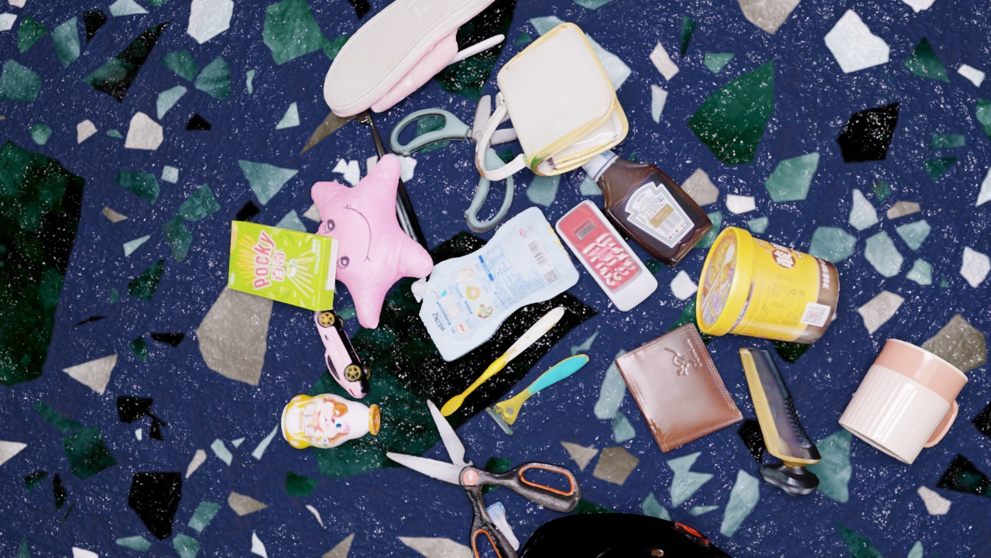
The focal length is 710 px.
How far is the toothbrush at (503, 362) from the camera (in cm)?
84.1
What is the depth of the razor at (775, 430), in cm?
78.4
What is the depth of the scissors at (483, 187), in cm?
87.0
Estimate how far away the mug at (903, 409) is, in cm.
75.7
